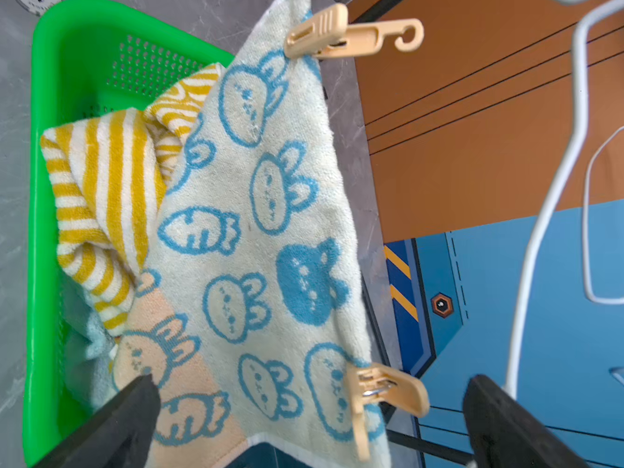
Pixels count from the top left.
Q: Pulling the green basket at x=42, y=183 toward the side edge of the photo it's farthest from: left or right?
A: Right
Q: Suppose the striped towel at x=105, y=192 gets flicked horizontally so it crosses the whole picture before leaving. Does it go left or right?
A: Right
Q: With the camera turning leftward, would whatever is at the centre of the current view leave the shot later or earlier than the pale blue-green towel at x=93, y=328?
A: Earlier
